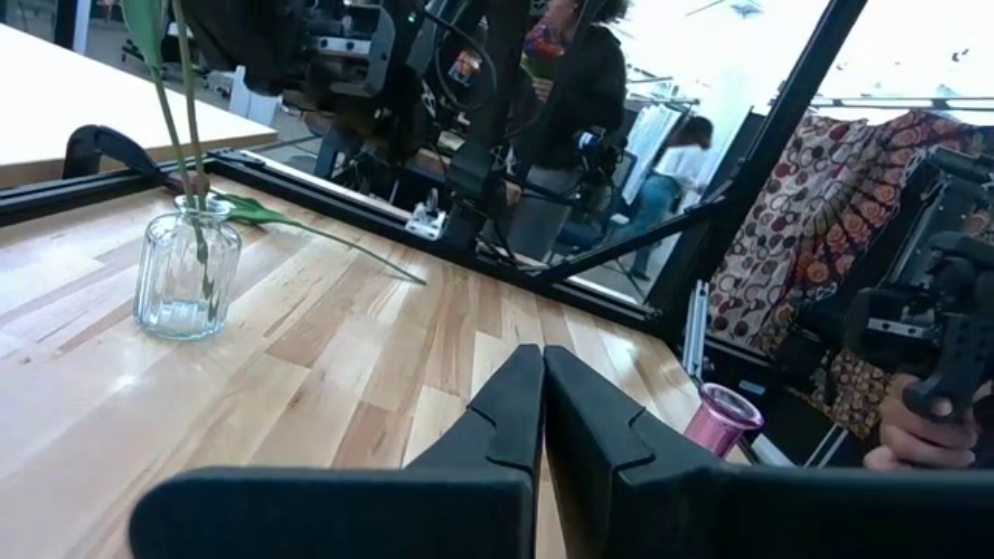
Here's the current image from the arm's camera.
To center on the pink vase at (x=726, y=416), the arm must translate right.
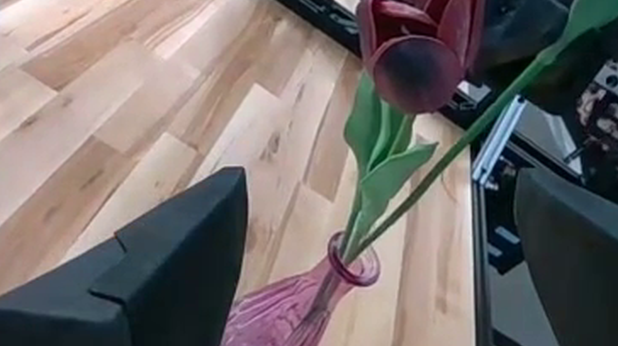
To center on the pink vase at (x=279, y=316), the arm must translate left.
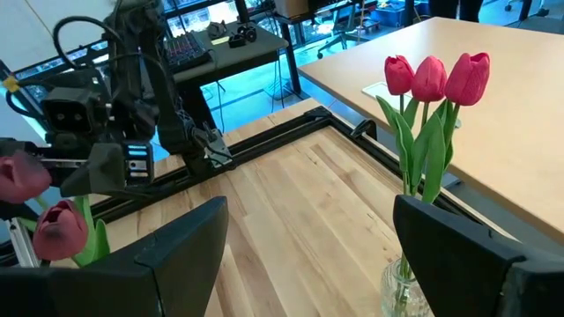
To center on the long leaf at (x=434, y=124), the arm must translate right.
